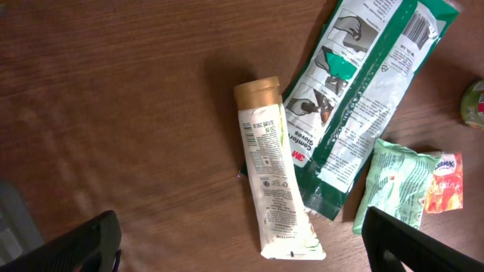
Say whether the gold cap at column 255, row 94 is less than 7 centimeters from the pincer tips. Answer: no
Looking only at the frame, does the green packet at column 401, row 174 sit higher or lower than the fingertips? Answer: higher
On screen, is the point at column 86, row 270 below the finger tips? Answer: yes
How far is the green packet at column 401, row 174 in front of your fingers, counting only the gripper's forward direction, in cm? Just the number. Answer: 16.9
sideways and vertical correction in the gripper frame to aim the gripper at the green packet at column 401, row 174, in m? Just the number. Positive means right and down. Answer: [0.188, 0.096]
